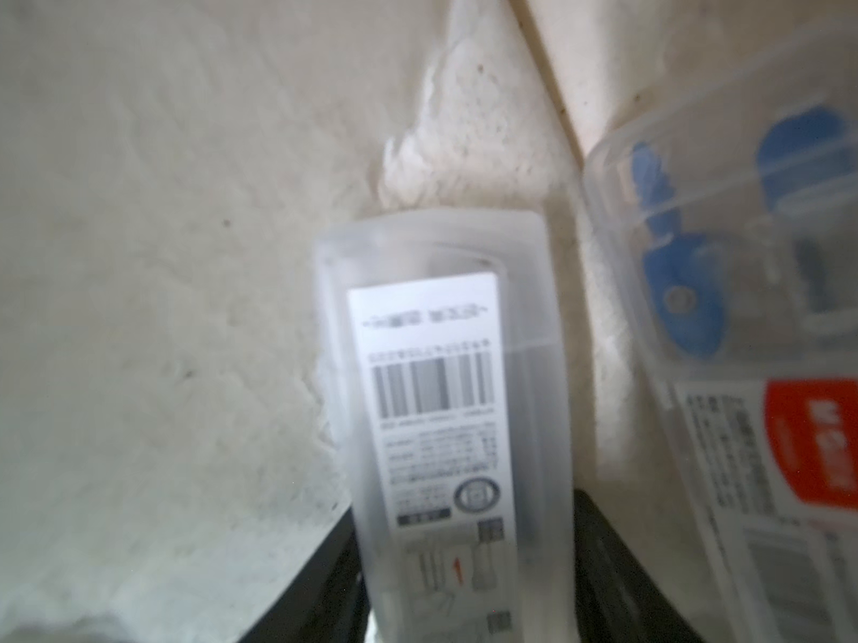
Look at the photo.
- Looking at the picture, what's the actual width of the barcode label at column 416, row 387? (Unit: cm) Round it.
- The barcode label at column 416, row 387: about 1 centimeter.
- I'd like the distance from the camera to the barcode label at column 416, row 387. (Unit: cm) Round it.
- 7 centimeters, roughly.
